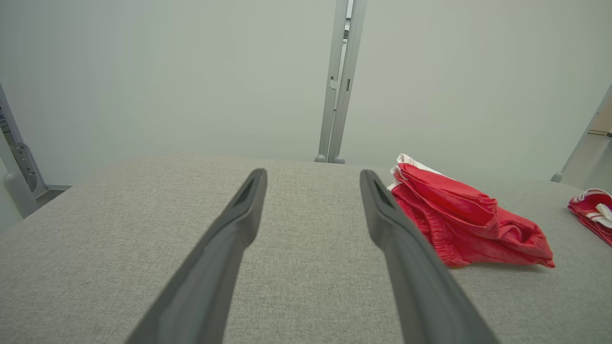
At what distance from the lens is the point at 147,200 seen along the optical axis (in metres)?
0.32

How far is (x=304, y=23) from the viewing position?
2.077 feet

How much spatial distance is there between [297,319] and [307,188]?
0.661 ft

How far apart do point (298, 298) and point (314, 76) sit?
0.62m

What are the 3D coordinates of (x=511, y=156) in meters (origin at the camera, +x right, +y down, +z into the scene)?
(0.775, -0.029, 0.853)

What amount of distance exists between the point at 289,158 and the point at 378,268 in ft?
1.95

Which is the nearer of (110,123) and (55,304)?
(55,304)

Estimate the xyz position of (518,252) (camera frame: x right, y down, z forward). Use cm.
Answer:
(23.2, 9.6, 24.4)

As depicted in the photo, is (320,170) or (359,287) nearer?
(359,287)

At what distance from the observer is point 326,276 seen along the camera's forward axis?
0.24 meters

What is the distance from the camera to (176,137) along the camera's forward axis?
2.475 ft

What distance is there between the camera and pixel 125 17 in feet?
1.95

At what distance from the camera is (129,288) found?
8.19 inches

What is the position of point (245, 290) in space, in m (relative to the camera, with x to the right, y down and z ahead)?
(-0.057, 0.119, 0.216)

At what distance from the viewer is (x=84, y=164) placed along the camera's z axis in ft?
2.52

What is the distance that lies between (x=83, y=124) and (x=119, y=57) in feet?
0.86

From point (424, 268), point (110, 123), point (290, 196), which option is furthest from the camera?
point (110, 123)

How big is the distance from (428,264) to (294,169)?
37.8cm

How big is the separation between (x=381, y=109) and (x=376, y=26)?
0.24m

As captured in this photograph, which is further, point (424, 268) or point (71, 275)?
point (71, 275)

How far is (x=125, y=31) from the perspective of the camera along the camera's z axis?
609 mm

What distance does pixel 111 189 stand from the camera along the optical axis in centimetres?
34.2

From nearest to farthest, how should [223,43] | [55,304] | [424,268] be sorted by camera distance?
[424,268]
[55,304]
[223,43]
